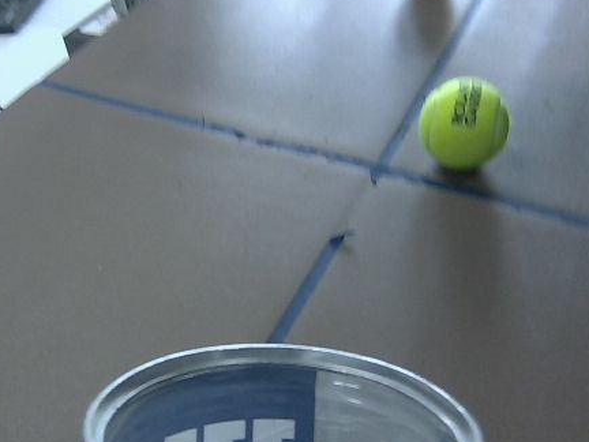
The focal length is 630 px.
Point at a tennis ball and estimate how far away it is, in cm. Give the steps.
Pixel: (465, 113)
Endpoints: (438, 87), (490, 157)
Size in pixels = sqrt((490 - 438)^2 + (157 - 87)^2) = 87 px
True size: about 6.8 cm
Distance = focal length * true size / size in pixels = 630 * 6.8 / 87 = 49.2 cm
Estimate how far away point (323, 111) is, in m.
0.608
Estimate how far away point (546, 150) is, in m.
0.525
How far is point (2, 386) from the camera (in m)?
0.419
